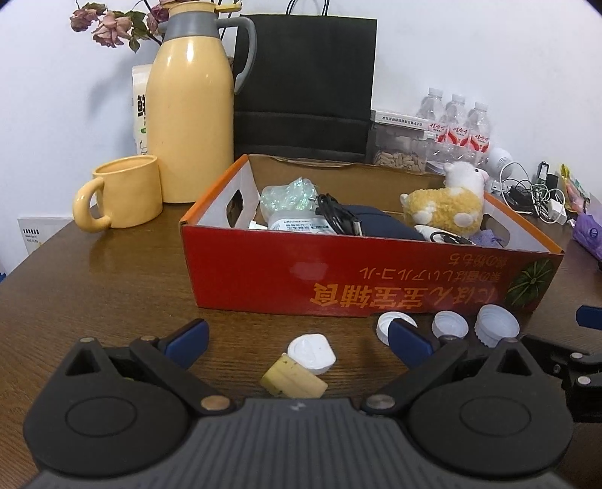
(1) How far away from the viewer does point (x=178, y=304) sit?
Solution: roughly 0.205 m
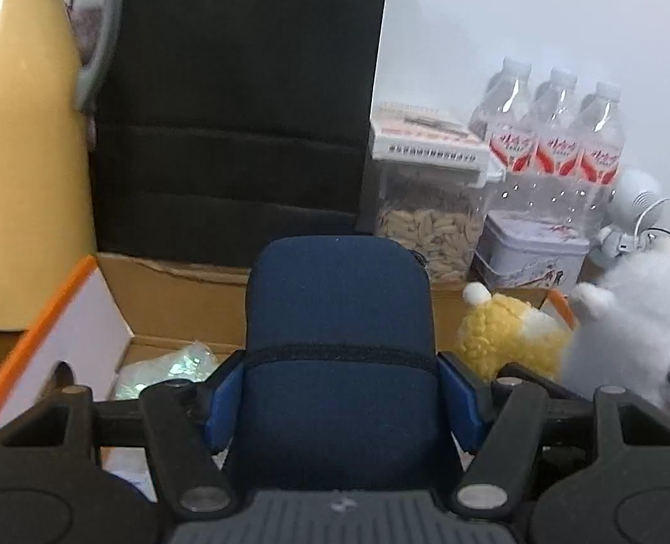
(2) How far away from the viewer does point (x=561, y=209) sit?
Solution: roughly 0.511 m
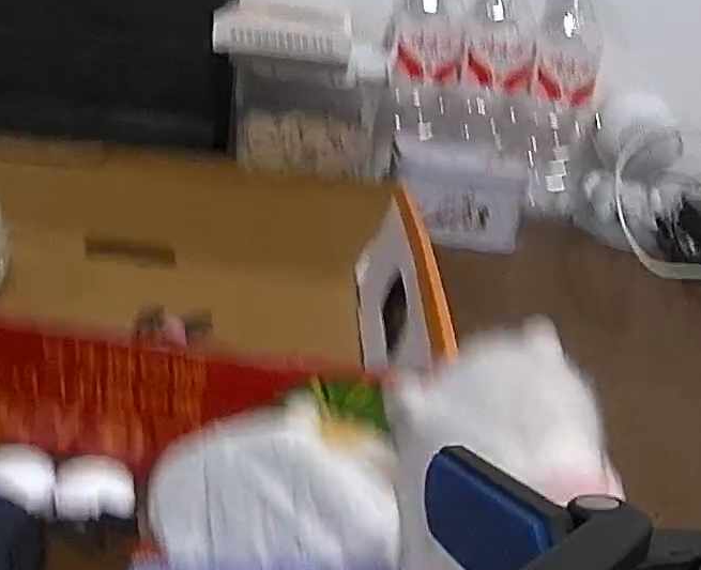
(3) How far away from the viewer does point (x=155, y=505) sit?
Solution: roughly 0.256 m
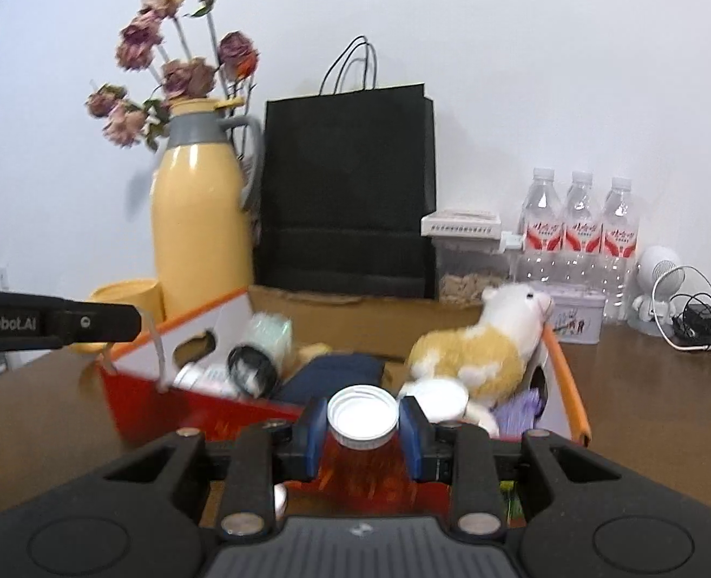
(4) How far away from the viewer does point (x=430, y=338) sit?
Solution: roughly 0.341 m
